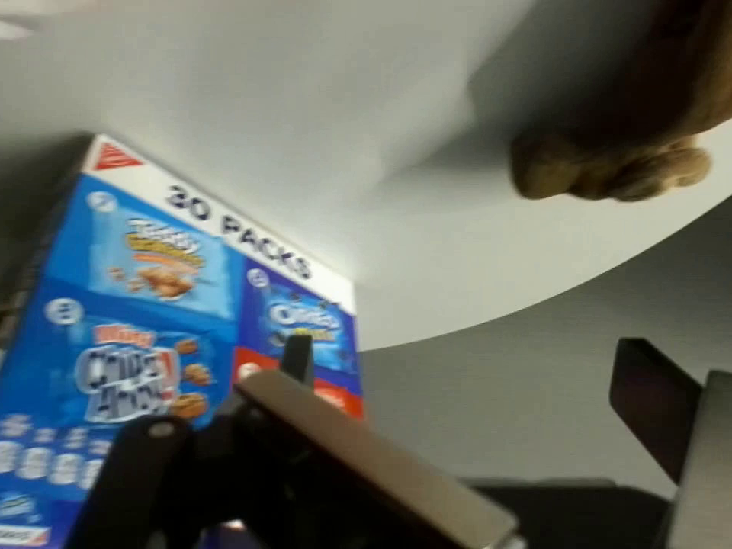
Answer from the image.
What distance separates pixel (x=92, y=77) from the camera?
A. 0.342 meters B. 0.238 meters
A. 0.342 meters
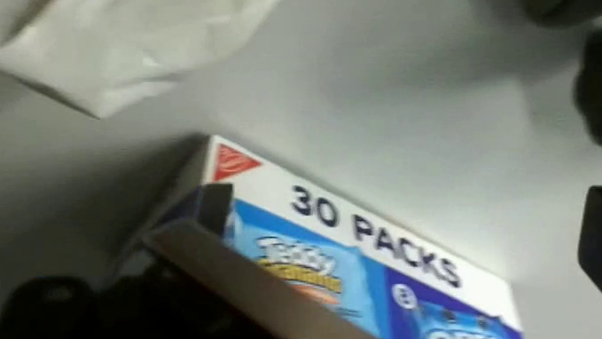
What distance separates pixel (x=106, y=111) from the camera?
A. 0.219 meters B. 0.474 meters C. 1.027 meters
A. 0.219 meters
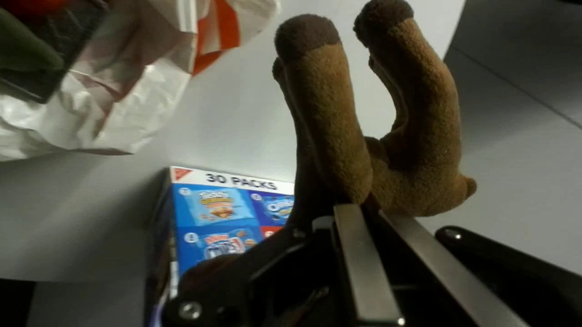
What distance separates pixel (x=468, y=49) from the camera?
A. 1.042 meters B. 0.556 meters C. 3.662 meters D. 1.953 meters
A. 1.042 meters
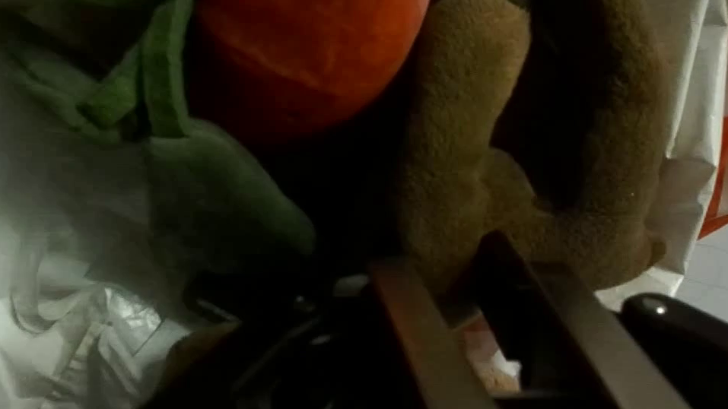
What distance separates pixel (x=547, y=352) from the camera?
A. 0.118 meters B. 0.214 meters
A. 0.118 meters
